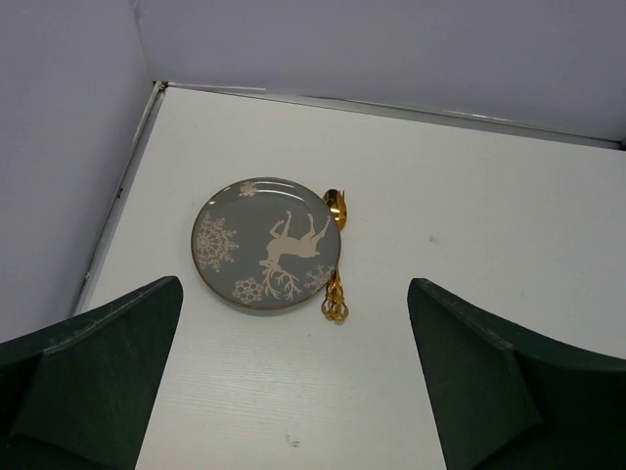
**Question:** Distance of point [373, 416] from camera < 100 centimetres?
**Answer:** Yes

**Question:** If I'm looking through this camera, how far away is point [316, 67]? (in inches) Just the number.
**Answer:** 27.1

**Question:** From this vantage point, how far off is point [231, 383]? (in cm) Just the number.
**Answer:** 47.1

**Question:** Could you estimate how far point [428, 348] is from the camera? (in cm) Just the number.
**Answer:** 12.4

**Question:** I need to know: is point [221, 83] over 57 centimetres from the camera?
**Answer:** Yes

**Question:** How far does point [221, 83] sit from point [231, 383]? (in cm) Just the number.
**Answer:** 54.7

